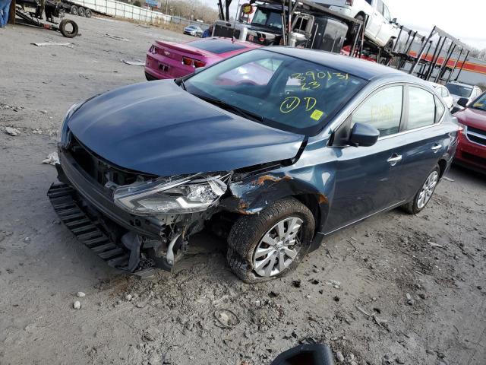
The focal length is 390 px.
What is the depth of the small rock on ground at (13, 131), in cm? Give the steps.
Opposite edges: (4, 129), (20, 134)
Real span ≈ 20.4 cm
Span in pixels = √((20 - 4)² + (134 - 129)²) = 17 px
Distance = focal length · real span / span in pixels = 390 · 20.4 / 17 = 468.0 cm
